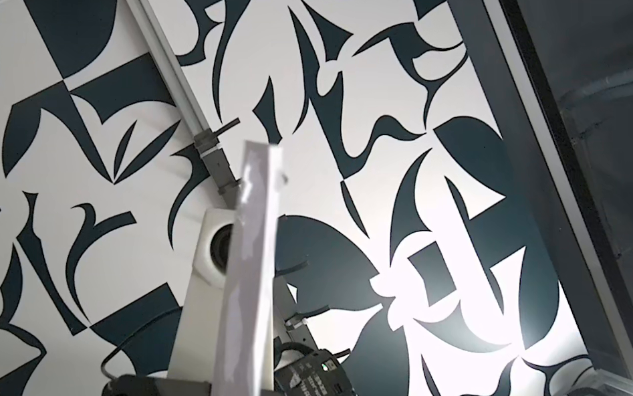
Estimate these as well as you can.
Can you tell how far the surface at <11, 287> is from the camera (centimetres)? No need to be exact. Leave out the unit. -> 60
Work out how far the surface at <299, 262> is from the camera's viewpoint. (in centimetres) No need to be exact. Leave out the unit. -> 75
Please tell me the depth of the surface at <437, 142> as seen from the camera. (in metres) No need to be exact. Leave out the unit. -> 0.84
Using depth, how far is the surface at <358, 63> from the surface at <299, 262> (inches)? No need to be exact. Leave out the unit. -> 13
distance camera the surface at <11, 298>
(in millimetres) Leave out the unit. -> 599
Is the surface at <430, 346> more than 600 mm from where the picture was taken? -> Yes.
